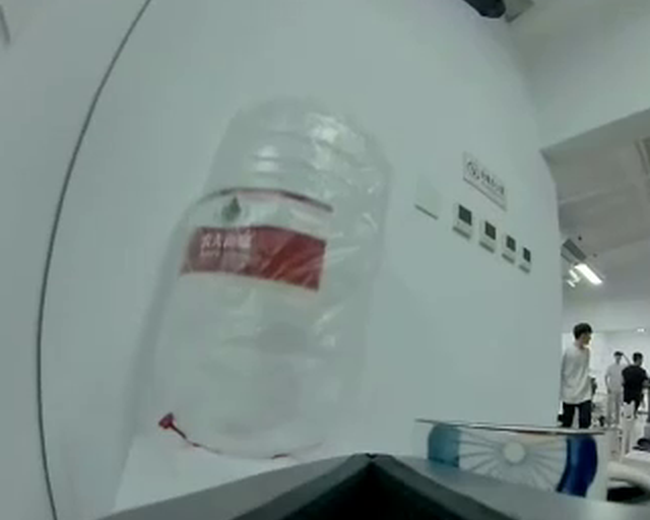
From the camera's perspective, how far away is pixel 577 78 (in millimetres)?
1225

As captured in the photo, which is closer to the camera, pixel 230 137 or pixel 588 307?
pixel 230 137

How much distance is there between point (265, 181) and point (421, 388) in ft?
1.946

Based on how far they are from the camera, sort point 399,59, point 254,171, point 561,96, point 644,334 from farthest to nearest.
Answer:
point 644,334, point 561,96, point 399,59, point 254,171

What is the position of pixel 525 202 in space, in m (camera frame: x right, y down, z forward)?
(0.799, -0.261, 1.096)

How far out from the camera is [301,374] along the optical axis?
0.297 meters

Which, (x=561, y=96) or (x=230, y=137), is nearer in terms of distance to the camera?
(x=230, y=137)

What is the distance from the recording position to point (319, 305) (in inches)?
12.54

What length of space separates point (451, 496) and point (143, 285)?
0.491 m

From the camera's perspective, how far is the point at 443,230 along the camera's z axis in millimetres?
811

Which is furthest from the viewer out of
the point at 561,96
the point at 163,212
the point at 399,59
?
the point at 561,96

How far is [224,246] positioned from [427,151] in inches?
28.19

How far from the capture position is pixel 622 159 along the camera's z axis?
226.7cm

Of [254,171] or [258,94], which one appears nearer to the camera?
[254,171]

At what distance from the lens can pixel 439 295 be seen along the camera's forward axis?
0.756 metres

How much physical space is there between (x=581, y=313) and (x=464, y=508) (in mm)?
6807

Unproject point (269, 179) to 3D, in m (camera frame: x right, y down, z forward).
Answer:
(-0.061, -0.088, 0.339)

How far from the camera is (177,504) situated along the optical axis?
64 millimetres

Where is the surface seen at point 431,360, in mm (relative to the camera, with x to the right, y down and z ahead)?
(263, 248, 702)

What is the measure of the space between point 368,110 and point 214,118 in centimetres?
38.6

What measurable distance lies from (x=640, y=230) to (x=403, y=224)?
4.863m

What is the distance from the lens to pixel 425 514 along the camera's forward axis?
0.211ft

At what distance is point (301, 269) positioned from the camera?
317 mm
